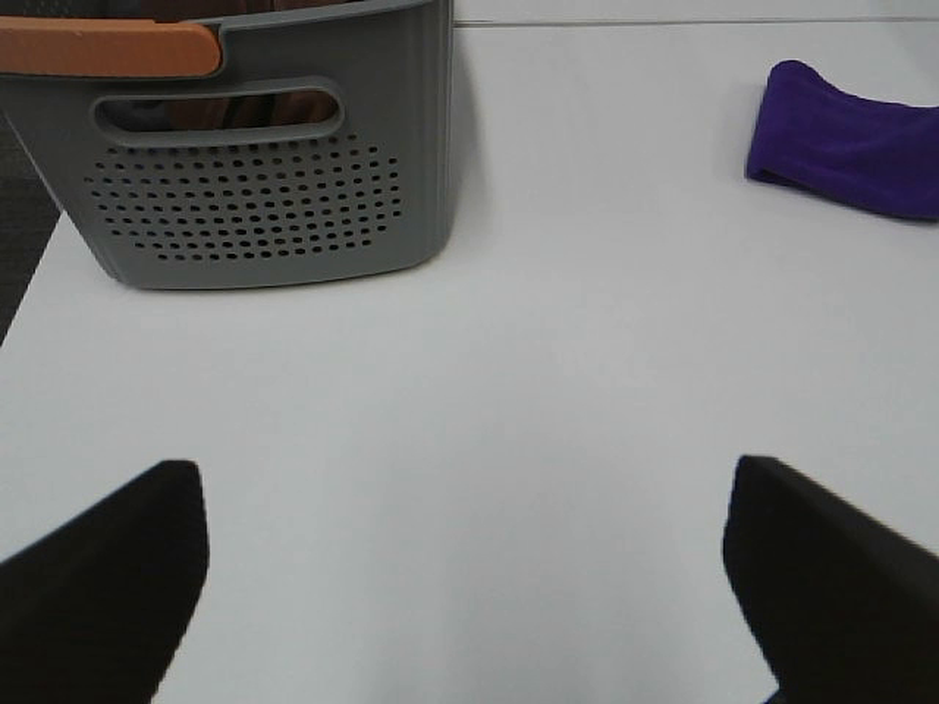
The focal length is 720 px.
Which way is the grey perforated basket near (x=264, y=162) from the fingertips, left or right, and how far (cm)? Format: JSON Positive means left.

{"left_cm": 10}

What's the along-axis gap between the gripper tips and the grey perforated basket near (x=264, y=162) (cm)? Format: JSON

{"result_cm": 29}

